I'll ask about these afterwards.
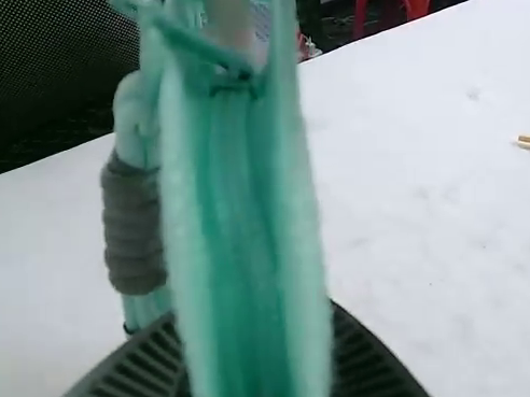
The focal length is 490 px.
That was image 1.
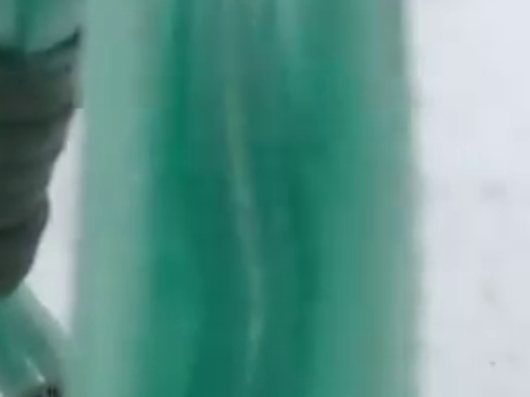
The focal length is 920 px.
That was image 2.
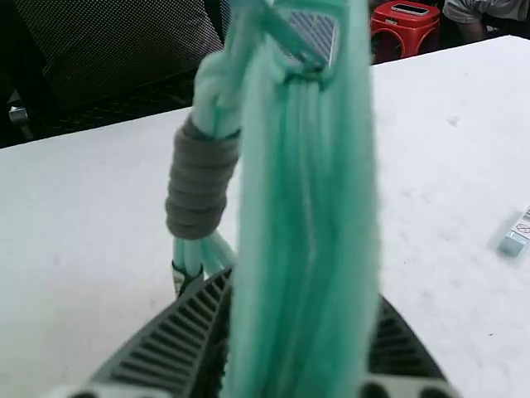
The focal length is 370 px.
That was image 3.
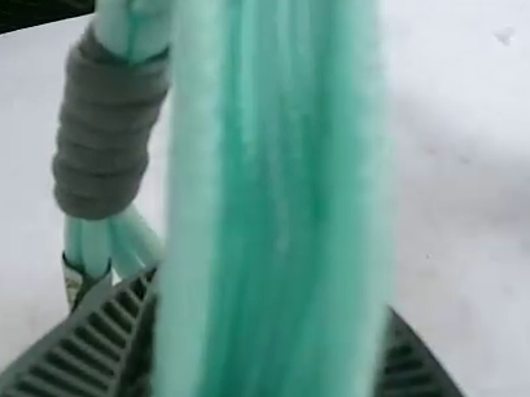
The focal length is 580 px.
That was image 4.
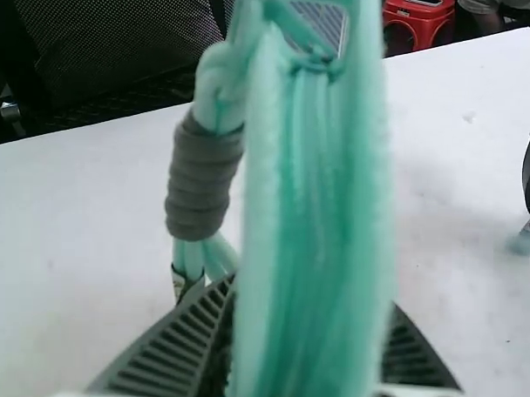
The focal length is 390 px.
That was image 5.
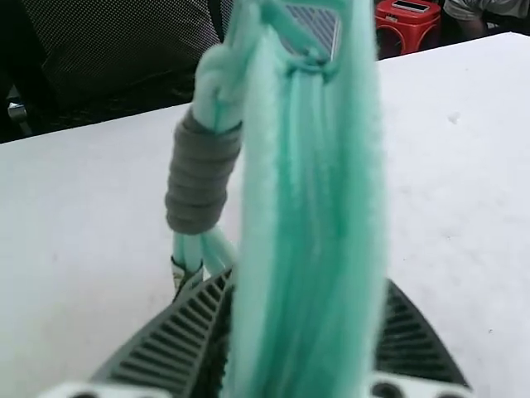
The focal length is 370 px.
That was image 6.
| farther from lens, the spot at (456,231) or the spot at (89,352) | The spot at (456,231). |
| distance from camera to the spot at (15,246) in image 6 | 12.4 inches. |
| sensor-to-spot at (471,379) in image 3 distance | 7.7 inches. |
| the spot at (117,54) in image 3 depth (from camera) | 21.1 inches. |
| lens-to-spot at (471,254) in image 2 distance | 11.5 inches. |
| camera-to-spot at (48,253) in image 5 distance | 12.4 inches. |
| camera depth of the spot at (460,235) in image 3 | 10.5 inches. |
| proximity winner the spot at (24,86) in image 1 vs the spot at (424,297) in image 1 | The spot at (424,297) in image 1. |
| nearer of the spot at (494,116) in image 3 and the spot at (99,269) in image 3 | The spot at (99,269) in image 3. |
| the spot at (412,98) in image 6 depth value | 18.0 inches. |
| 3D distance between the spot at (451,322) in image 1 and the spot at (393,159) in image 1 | 5.8 inches. |
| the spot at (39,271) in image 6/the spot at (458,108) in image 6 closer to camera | The spot at (39,271) in image 6. |
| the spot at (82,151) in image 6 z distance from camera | 16.2 inches. |
